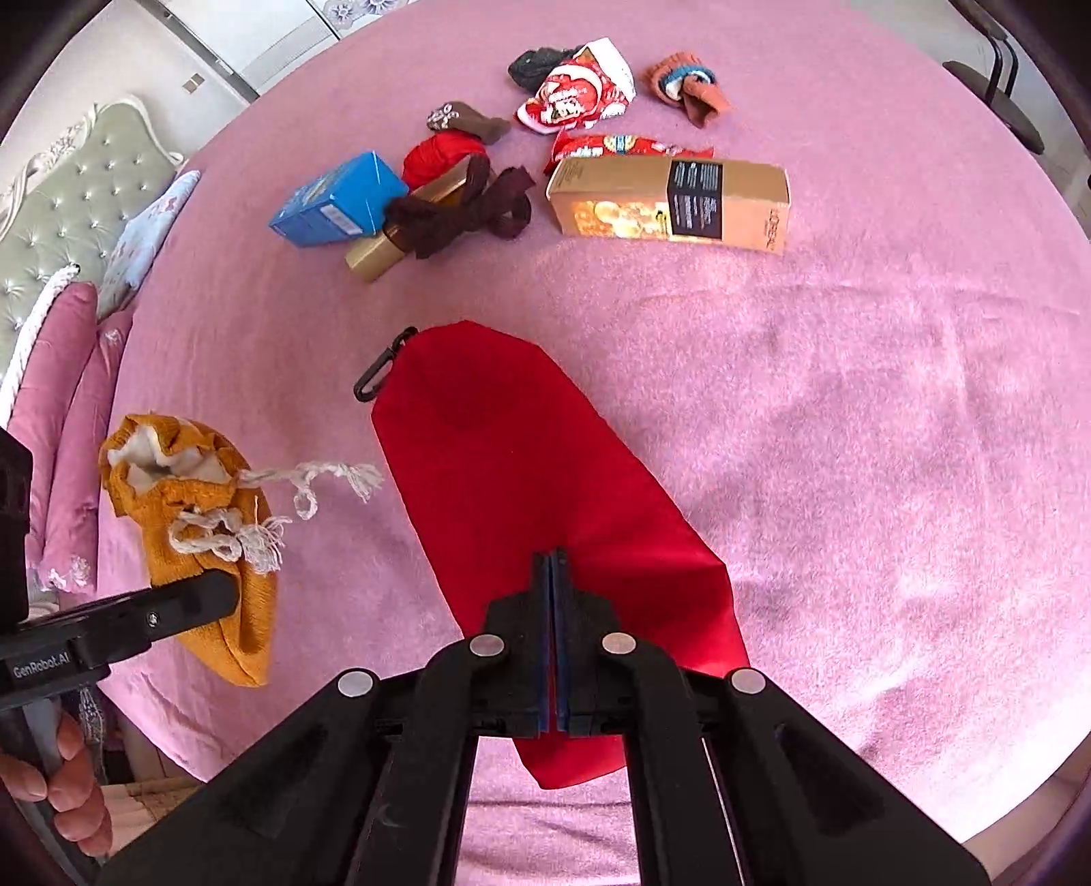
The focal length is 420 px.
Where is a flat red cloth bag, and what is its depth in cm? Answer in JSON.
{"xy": [532, 477], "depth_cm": 14.4}
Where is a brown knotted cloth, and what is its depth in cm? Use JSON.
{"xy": [464, 211], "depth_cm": 22.0}
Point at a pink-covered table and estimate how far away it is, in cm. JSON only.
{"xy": [852, 408], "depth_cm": 15.2}
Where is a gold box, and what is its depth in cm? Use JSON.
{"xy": [672, 204], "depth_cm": 17.3}
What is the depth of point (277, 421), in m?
0.269
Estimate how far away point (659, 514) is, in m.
0.133
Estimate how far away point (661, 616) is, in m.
0.116
